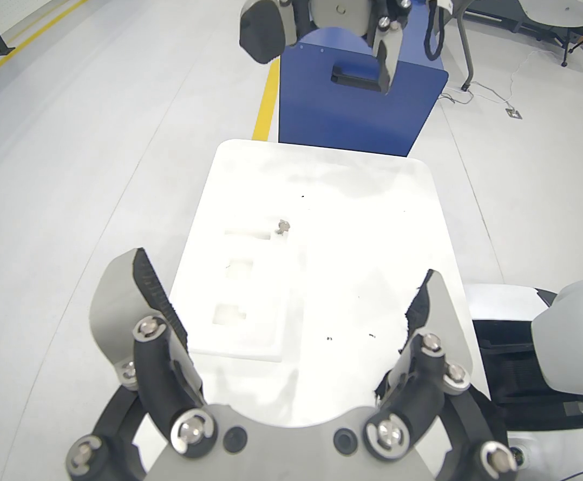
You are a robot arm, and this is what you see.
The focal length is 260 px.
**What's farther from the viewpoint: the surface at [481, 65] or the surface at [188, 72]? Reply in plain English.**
The surface at [481, 65].

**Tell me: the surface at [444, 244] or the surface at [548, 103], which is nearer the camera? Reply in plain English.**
Going with the surface at [444, 244].

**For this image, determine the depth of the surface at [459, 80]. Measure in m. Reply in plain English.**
About 2.38 m from the camera.

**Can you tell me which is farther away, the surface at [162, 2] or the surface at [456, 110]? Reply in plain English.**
Farther: the surface at [162, 2]

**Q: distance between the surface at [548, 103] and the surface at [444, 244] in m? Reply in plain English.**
My estimate is 3.03 m.

